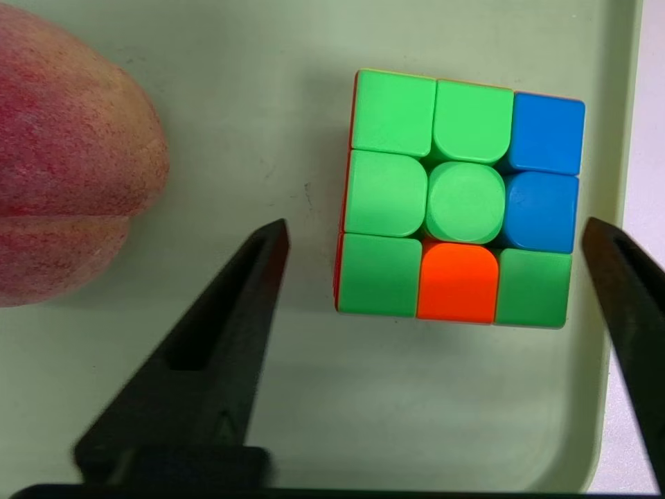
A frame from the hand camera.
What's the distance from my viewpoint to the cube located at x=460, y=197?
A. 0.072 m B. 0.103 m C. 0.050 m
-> B
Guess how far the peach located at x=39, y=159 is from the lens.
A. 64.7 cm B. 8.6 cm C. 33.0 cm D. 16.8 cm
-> B
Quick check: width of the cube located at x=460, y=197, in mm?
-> 18 mm
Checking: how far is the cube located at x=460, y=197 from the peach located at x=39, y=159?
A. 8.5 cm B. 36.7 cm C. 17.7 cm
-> A
